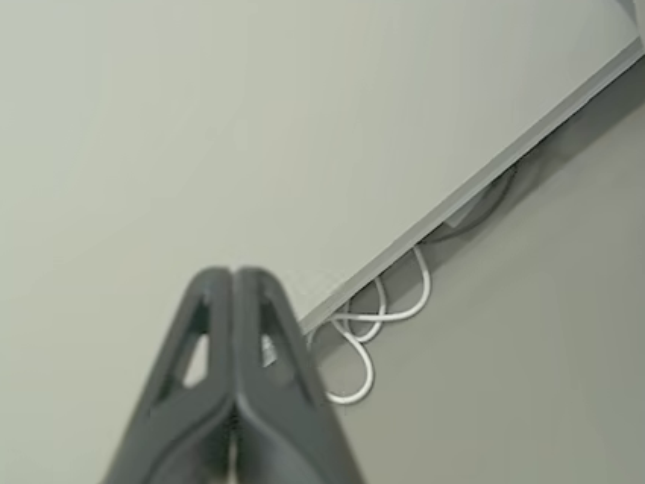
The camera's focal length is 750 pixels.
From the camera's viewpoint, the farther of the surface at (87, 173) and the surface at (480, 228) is the surface at (480, 228).
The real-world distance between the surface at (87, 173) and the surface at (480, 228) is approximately 45 centimetres.
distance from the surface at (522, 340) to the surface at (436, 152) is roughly 21 centimetres
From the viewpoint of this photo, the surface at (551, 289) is 75 centimetres away.
